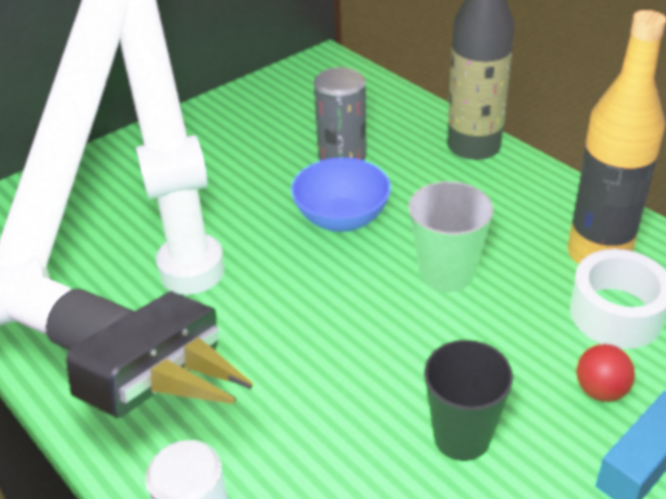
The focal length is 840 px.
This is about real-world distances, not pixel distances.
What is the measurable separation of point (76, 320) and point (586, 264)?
0.516 meters

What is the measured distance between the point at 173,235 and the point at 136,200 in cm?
19.3

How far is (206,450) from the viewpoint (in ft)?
2.082

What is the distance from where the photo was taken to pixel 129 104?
118.7cm

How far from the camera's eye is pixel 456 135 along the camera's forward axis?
110.4 cm

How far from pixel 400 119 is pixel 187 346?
0.623 metres

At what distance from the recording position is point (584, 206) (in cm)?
90.6

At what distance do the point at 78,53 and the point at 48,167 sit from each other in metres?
0.112

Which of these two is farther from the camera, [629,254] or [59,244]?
[59,244]

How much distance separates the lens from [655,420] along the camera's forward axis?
0.735 meters

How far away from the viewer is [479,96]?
104.8 centimetres

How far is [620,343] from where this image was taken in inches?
33.67

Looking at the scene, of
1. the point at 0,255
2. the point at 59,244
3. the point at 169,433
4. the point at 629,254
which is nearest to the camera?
the point at 0,255

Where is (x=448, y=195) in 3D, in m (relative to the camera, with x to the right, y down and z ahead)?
(0.130, -0.060, 0.930)

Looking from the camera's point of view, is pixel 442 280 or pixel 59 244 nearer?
pixel 442 280

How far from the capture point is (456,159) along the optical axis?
111.8 centimetres

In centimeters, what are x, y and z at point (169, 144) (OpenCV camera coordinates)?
(-16.2, -10.5, 84.8)
